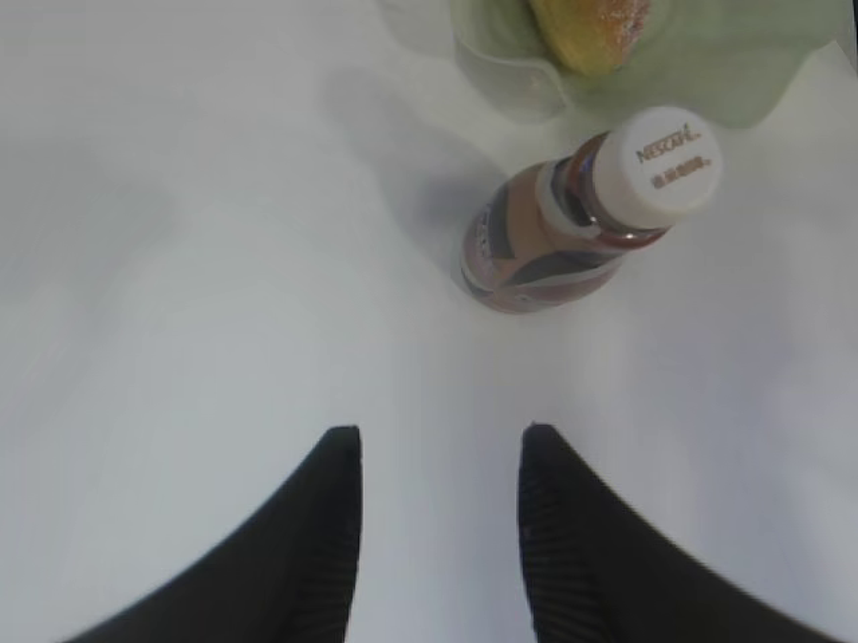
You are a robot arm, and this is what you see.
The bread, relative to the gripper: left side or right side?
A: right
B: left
A
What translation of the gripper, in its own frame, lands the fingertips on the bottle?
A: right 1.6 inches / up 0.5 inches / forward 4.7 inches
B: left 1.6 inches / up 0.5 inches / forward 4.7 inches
A
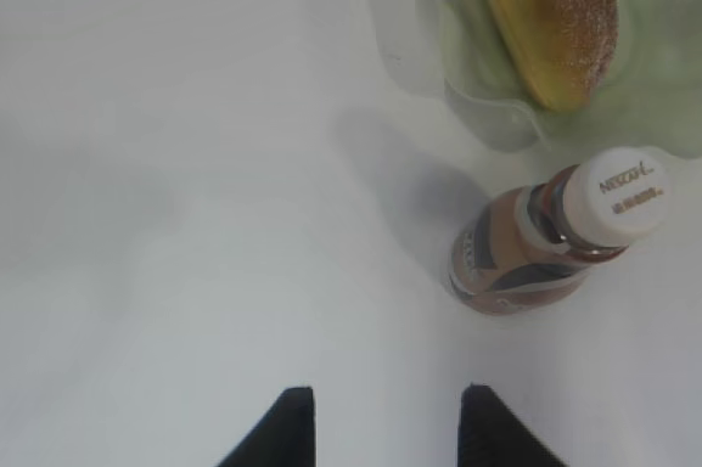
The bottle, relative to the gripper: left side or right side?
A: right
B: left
A
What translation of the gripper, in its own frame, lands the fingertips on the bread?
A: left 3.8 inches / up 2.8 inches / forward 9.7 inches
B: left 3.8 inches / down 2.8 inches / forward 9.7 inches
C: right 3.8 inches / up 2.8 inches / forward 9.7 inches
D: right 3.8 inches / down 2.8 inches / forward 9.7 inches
C
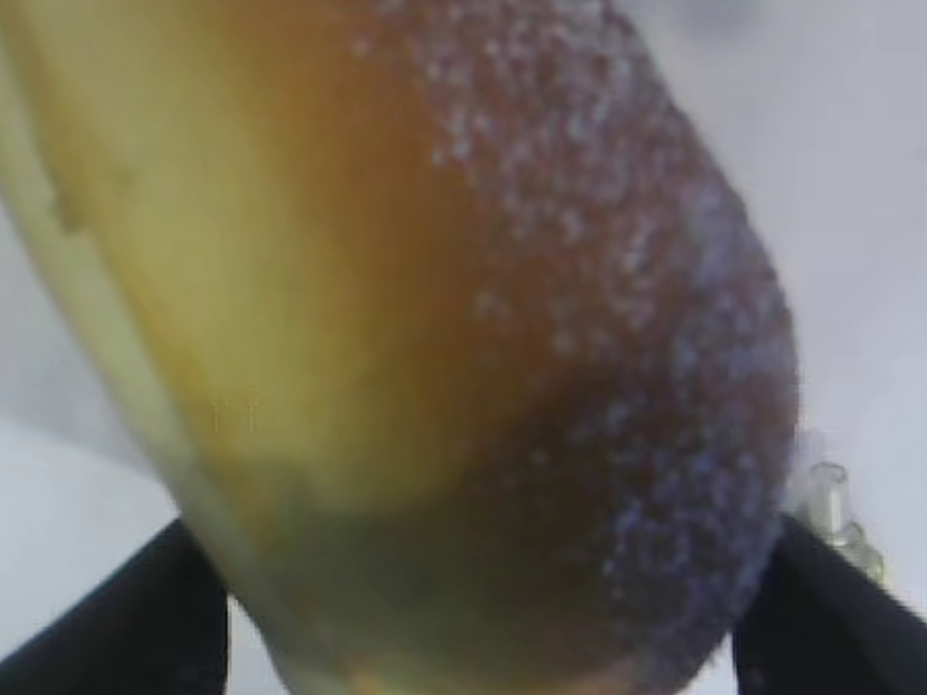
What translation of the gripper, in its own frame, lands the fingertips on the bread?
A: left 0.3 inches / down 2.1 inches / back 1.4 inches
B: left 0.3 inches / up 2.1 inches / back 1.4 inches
B
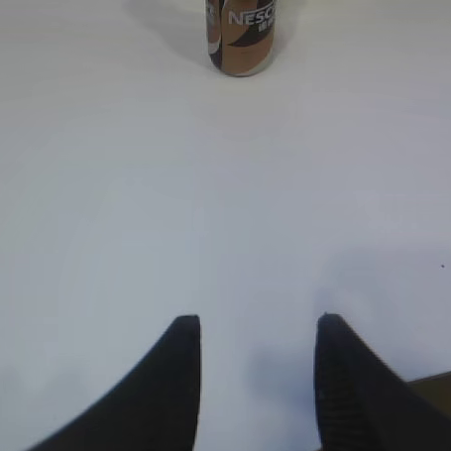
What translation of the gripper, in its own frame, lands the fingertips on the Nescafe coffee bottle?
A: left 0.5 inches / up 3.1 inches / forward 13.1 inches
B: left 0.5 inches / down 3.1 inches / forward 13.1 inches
A
